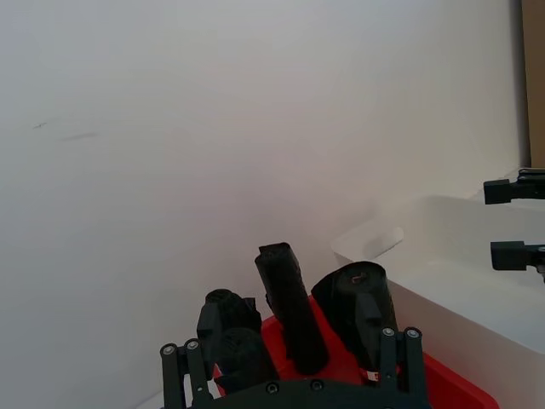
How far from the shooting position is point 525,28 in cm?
69.3

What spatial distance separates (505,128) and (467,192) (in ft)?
0.61

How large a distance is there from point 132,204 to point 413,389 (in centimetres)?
36.9

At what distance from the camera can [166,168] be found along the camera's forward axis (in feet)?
1.40

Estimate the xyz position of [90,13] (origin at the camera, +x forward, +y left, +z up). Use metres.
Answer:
(0.370, 0.204, 0.208)

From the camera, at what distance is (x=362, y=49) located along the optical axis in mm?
544

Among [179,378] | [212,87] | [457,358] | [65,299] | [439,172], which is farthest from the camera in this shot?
[439,172]

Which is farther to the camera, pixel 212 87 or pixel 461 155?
pixel 461 155

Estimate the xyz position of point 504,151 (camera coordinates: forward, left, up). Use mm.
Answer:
(761, -528, 111)

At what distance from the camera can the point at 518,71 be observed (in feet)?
2.45

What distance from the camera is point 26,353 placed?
0.37 metres

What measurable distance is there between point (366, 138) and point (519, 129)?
0.47m

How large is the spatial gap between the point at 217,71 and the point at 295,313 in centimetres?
31.9

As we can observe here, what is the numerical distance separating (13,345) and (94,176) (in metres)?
0.20

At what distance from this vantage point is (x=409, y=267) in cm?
51.6

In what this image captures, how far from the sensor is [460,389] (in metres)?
0.28

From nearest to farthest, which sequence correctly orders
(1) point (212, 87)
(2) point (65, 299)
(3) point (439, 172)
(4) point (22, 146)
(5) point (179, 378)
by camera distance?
(5) point (179, 378)
(4) point (22, 146)
(2) point (65, 299)
(1) point (212, 87)
(3) point (439, 172)

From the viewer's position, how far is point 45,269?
375 mm

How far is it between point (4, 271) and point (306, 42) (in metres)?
0.48

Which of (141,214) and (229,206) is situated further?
(229,206)

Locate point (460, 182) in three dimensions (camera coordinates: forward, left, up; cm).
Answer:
(69.8, -39.0, 3.5)

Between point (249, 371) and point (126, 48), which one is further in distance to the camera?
point (126, 48)

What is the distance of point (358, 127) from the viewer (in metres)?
0.56
